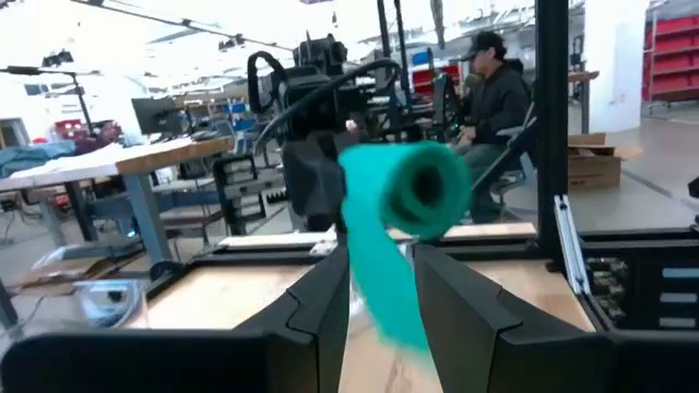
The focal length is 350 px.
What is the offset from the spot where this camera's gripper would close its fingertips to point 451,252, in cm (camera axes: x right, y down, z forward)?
(17.3, 7.8, 53.8)

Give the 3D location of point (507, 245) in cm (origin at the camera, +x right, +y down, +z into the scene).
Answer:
(28.3, 8.3, 64.2)

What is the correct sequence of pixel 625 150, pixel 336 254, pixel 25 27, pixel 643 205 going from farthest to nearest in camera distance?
pixel 25 27
pixel 625 150
pixel 643 205
pixel 336 254

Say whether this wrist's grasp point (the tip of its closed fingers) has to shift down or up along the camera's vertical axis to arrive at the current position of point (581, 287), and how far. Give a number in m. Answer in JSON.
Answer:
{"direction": "down", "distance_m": 0.107}

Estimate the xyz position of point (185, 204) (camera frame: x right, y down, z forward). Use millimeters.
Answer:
(-959, 31, 2033)

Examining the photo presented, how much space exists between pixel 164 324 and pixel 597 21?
5.566 m

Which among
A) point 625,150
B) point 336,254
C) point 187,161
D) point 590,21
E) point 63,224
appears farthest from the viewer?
point 590,21

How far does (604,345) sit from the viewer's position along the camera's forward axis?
3.8 centimetres

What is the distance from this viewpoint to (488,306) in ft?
0.220

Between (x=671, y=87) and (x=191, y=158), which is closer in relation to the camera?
(x=191, y=158)

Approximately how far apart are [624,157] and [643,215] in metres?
0.893

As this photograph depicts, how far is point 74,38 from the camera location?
4064mm

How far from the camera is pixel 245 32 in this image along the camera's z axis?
16.122 ft

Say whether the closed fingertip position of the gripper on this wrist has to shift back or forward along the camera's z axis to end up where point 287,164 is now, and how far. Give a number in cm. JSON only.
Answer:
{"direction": "forward", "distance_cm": 17.3}

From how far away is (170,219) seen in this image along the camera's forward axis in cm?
187.9

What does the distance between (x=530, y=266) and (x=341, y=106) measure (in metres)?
0.453

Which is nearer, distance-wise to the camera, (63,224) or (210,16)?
(63,224)

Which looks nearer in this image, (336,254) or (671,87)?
(336,254)

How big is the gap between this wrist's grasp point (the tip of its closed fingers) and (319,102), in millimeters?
232

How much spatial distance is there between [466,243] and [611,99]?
5.150 m

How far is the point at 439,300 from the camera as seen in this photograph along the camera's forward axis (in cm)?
9.0

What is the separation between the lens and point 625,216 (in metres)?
2.532

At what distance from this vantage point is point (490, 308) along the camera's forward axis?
2.60 inches

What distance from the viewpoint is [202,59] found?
4889 millimetres

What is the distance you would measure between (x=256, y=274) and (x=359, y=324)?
304 millimetres

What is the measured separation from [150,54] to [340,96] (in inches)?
209.26

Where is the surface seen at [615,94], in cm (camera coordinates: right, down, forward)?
(339.5, -135.1, 450.6)
